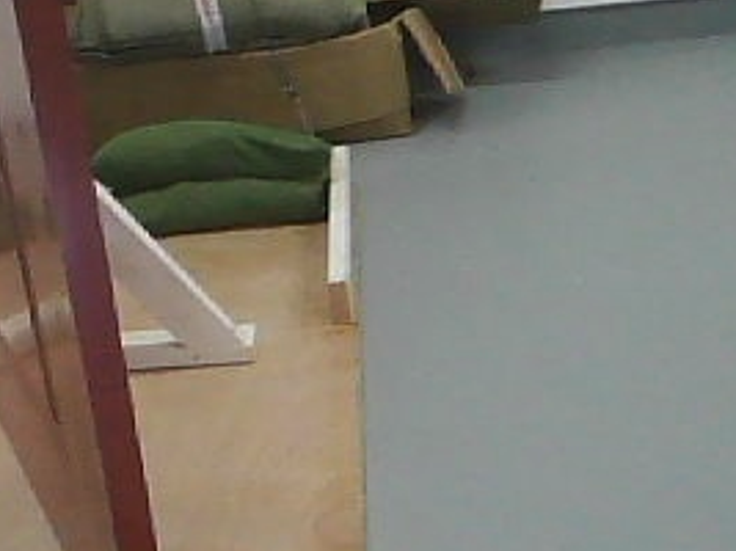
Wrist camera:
From the camera, how far is the plywood platform @ (268, 433) in m?
Around 1.93m.
I'd like the distance from the camera to the brown door @ (73, 265). In m, please.
1.16m, roughly.
Of the point at (467, 489) and the point at (682, 194), which has the smaller depth?
That's the point at (467, 489).
Which one's nearer, the point at (715, 158) or the point at (577, 285)?
It looks like the point at (577, 285) is nearer.
Does the point at (235, 73) sit beyond the 2m mark from the camera? Write 1 for yes and 0 for no.
1
Please compute the straight-line distance between the plywood platform @ (268, 433) and the point at (191, 227). In m, please.
Roughly 0.78m.
Depth of the point at (191, 227) from the viewer in m?
Roughly 2.62m.
